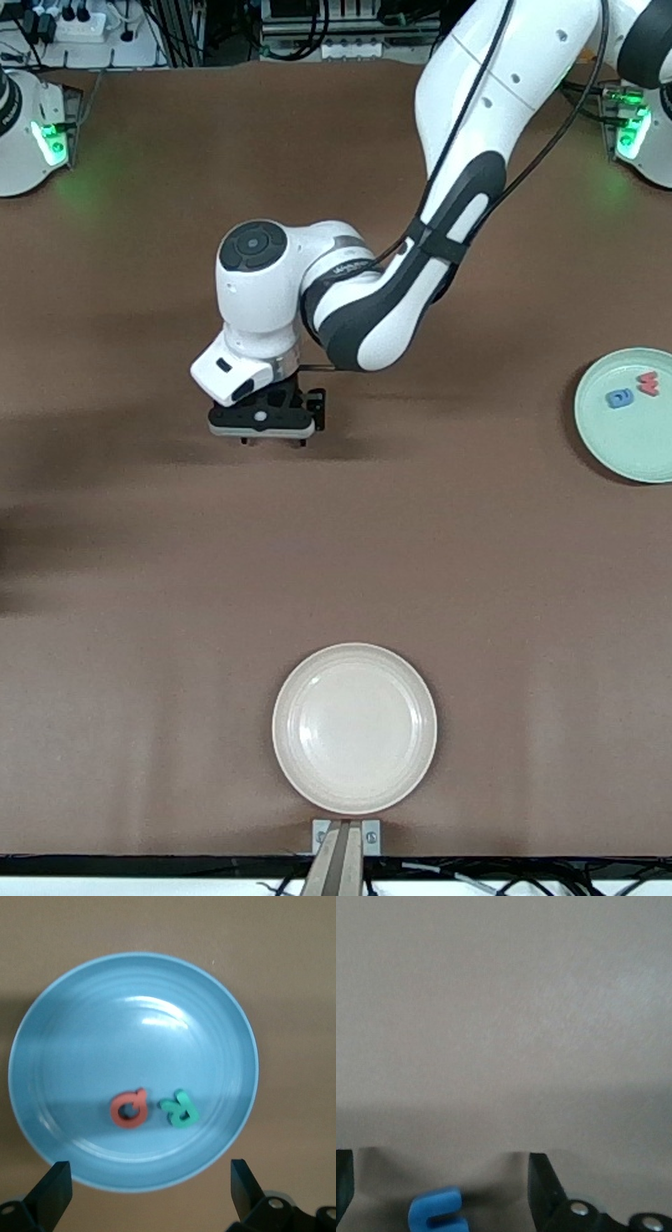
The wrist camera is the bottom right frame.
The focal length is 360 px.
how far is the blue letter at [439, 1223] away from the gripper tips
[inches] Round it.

1 inch.

